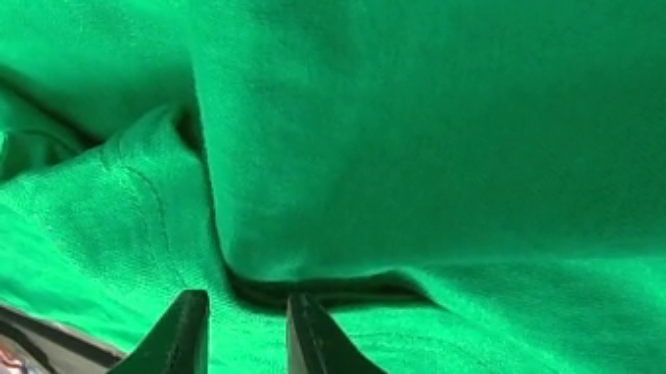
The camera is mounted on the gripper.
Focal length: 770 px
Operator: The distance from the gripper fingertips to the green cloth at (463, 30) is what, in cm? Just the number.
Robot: 7.0
